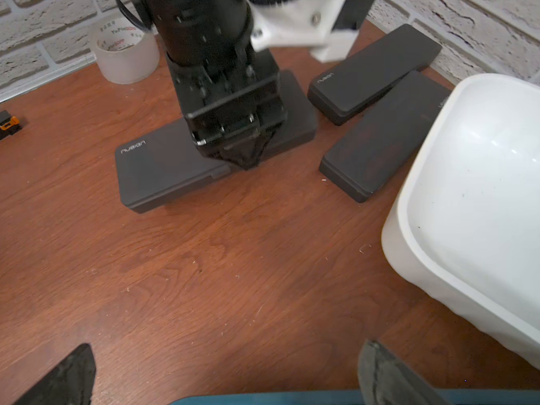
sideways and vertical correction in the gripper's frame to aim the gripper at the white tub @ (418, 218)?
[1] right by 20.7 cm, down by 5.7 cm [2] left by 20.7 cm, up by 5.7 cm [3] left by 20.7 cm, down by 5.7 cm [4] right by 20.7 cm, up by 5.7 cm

1

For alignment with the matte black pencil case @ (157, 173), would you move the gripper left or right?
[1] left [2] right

1

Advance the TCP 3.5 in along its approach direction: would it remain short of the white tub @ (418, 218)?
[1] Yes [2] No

1

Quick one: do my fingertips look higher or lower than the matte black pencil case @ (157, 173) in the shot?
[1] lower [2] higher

1

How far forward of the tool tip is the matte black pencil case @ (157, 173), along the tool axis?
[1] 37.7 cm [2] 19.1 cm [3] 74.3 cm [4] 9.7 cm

2

